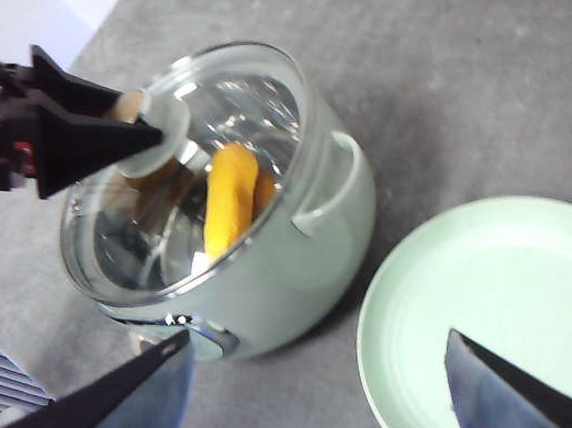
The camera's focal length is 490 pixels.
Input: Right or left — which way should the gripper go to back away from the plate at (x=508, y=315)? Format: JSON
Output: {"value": "left"}
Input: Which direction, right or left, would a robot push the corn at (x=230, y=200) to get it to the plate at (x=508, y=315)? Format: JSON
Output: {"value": "right"}
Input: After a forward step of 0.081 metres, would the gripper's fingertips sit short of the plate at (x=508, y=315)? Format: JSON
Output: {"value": true}
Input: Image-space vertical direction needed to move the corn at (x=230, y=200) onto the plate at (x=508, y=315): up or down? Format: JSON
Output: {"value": "down"}
